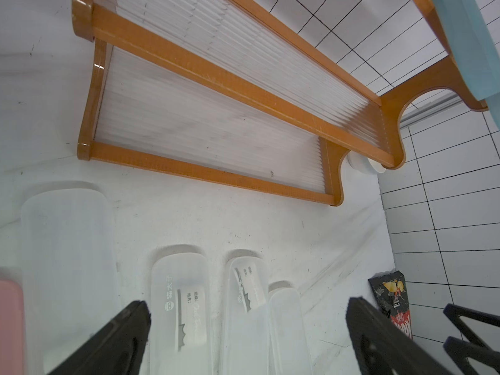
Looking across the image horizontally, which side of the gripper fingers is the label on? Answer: right
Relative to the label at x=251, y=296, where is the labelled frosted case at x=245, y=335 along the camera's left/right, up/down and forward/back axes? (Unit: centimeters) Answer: left: 1.1, down: 4.8, back: 1.6
